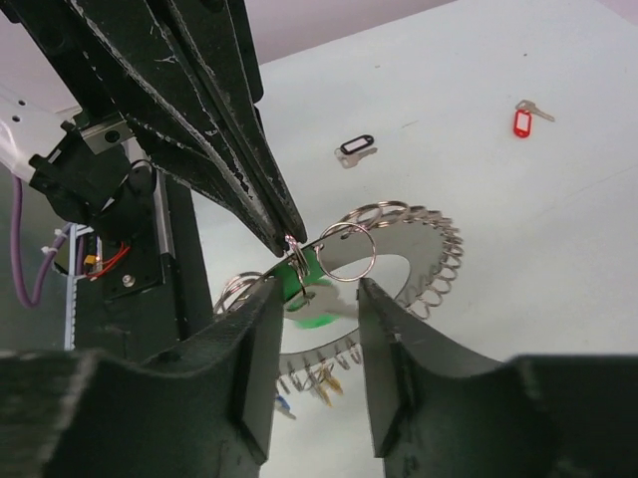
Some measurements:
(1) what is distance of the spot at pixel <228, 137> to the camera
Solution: 12.9 centimeters
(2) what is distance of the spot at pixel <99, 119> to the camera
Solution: 16.3 centimeters
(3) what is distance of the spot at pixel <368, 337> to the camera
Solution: 12.1 centimeters
